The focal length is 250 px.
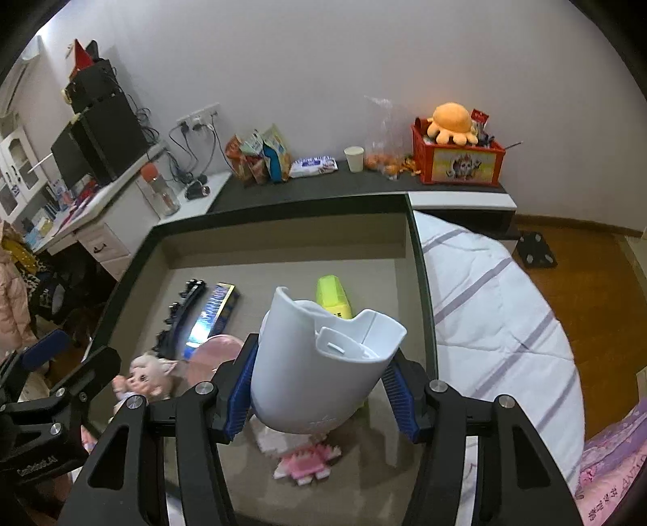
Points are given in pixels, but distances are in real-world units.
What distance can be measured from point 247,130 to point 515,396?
1.162m

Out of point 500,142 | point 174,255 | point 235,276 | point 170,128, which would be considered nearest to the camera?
point 235,276

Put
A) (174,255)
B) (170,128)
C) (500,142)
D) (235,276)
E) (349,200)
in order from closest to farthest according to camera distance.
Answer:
(349,200) → (235,276) → (174,255) → (500,142) → (170,128)

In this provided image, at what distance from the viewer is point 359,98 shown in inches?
30.27

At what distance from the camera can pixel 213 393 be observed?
73mm

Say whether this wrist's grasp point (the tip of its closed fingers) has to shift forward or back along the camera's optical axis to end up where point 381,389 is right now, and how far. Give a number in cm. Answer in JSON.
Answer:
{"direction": "forward", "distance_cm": 2.4}

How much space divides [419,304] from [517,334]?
9.9 centimetres

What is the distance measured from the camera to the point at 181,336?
209 mm

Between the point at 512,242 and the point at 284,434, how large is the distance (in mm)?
1033

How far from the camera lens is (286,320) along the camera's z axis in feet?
0.247

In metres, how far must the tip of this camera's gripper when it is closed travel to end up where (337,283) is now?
0.072

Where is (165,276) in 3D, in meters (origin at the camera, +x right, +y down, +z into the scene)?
(-0.190, -0.002, 0.268)

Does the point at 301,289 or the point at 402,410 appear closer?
the point at 402,410

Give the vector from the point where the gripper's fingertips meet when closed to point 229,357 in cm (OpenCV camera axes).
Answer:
(-5.2, 0.9, 0.3)

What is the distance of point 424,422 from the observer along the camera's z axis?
0.064 m

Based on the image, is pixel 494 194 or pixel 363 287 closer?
pixel 363 287

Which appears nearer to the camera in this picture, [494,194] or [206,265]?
[206,265]

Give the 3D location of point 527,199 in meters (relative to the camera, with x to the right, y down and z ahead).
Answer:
(1.133, -0.424, 0.951)

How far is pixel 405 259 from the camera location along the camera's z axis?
209mm

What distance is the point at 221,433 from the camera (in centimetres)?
6.2

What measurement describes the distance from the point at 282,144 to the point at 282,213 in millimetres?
889

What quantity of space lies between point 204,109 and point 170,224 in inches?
37.11

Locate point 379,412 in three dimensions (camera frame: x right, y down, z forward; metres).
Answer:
(0.040, 0.089, 0.144)

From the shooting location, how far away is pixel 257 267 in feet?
0.807

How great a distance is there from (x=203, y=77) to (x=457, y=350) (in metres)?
1.193

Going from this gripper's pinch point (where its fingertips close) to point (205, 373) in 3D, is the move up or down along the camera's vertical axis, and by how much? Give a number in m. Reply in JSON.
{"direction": "down", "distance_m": 0.019}

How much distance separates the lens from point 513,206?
0.665m
